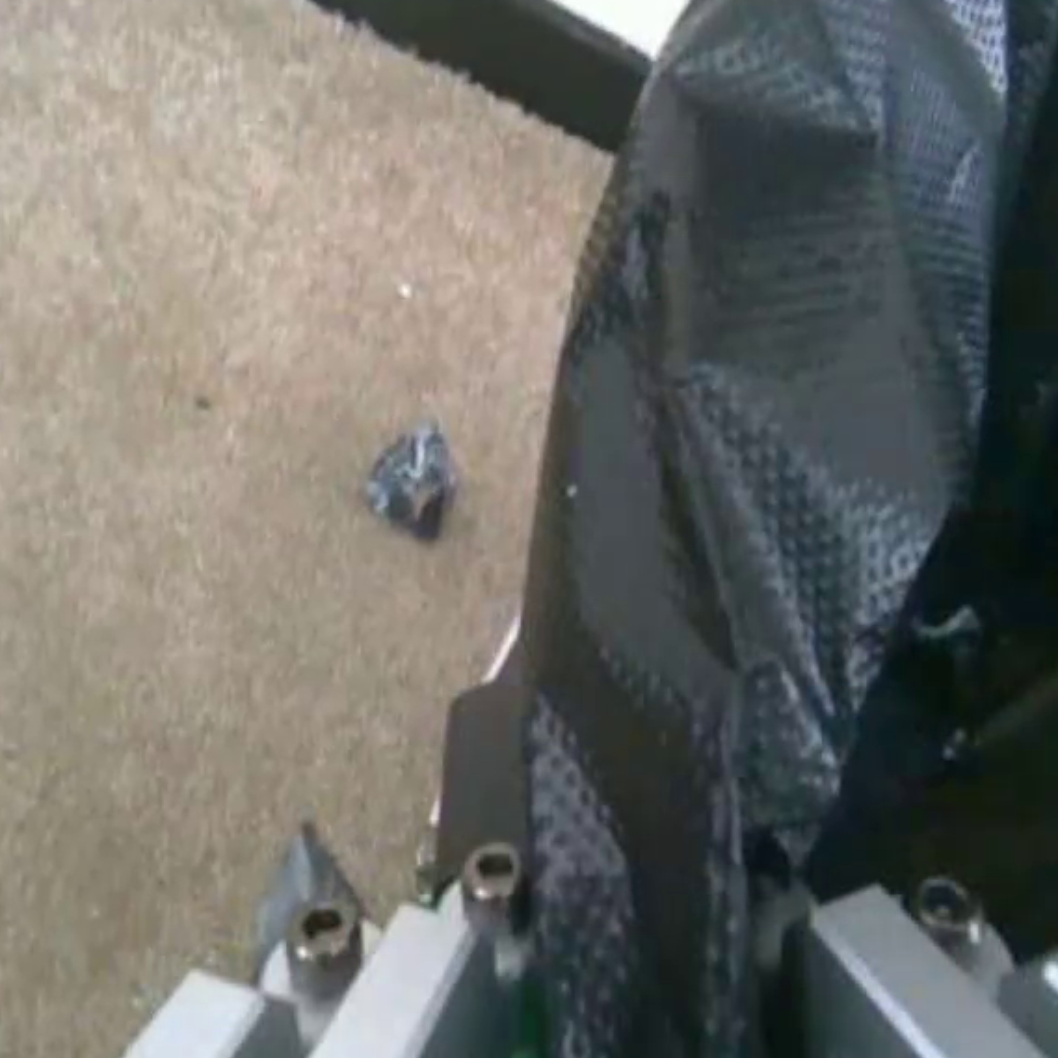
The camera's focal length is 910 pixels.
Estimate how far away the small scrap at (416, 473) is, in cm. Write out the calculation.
Actual size ~ 3.9 cm
Opposite edges: (380, 456), (455, 493)
Size in the image = sqrt((455 - 380)**2 + (493 - 456)**2) = 84 px
Distance from the camera = focal length * actual size / size in the image = 910 * 3.9 / 84 = 42.2 cm
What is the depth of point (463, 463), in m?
0.456
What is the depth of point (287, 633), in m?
0.404
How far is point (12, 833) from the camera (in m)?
0.347
